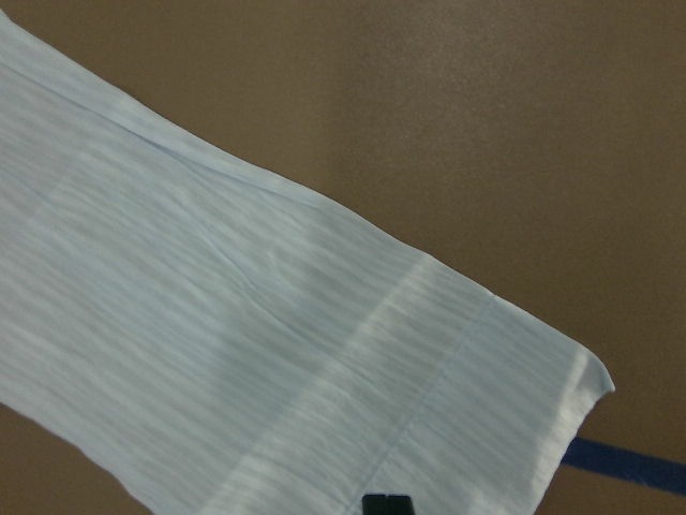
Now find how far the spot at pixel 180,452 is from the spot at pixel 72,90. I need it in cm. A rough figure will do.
Straight line: 14cm.

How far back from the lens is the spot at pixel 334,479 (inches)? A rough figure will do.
The depth is 6in.

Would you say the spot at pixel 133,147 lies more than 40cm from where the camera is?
no

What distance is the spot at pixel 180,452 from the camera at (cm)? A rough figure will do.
It's 17cm away.

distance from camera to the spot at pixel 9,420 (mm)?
The spot at pixel 9,420 sits about 174mm away.

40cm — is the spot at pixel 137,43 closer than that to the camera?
yes

